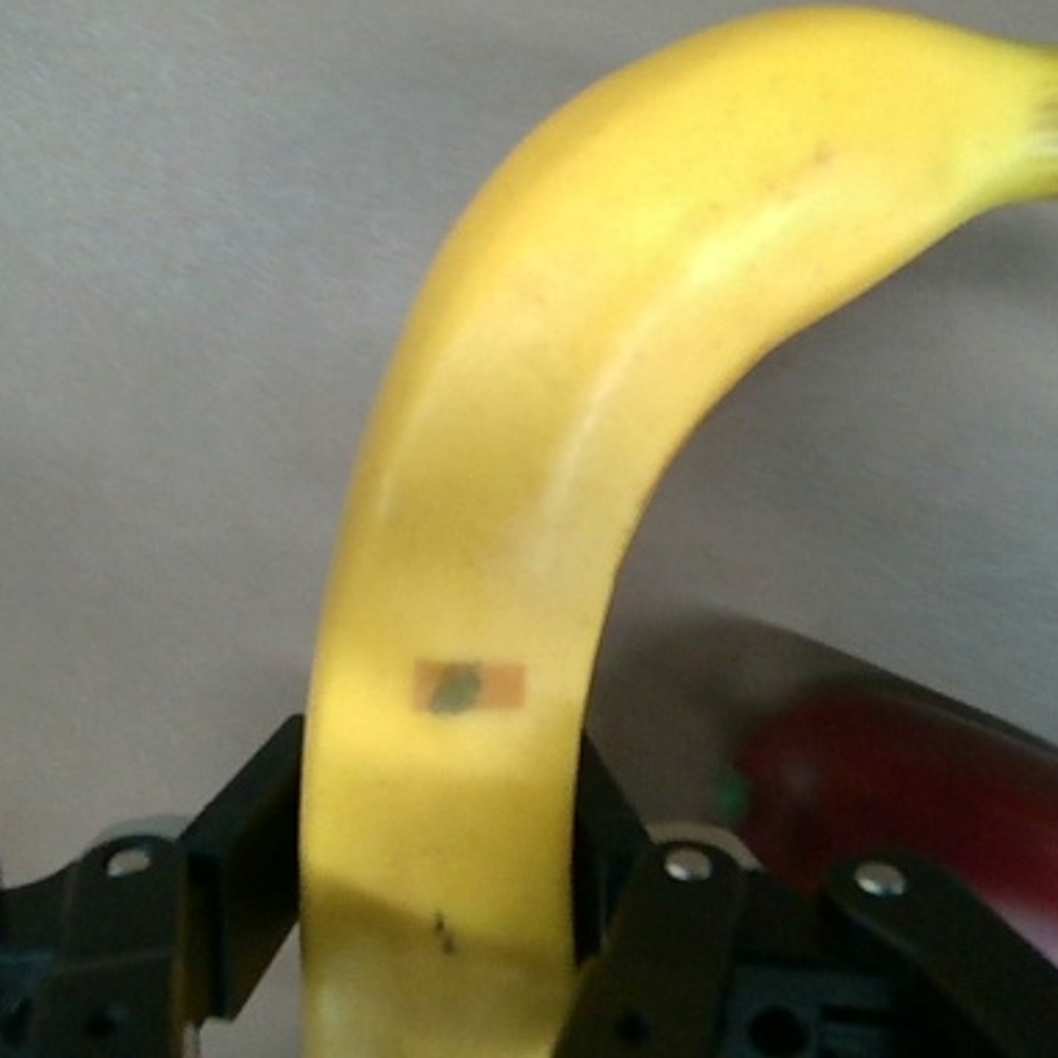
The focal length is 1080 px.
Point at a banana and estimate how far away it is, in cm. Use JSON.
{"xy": [773, 162], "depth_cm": 11.6}
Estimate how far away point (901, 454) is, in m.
0.207
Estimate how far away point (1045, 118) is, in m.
0.125
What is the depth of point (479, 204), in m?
0.126
